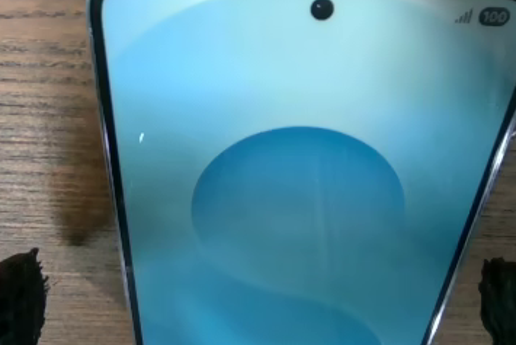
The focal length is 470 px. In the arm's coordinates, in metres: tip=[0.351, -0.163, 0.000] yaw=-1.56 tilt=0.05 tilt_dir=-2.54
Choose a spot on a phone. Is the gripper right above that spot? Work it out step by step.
Phone: at (311, 90)
Where the gripper would land: (268, 268)
Gap right in the image ≈ 0.006 m
Gap up in the image ≈ 0.041 m
Image right, in the arm's axes = (cos(yaw), sin(yaw)) = (cos(-1.56), sin(-1.56)) = (0.011, -1.000)
Image up, in the arm's axes = (-sin(yaw), cos(yaw)) = (1.000, 0.011)
Move = gap right * image right + gap up * image up = 0.006 * (0.011, -1.000) + 0.041 * (1.000, 0.011) = (0.041, -0.006) m
Target = tip + move = (0.351, -0.163) + (0.041, -0.006) = (0.392, -0.169) m
Distance to move = sqrt(0.041^2 + (-0.006)^2) = 0.041 m
Lined up (within 0.02 m)? 0.041 >= 0.02, so no
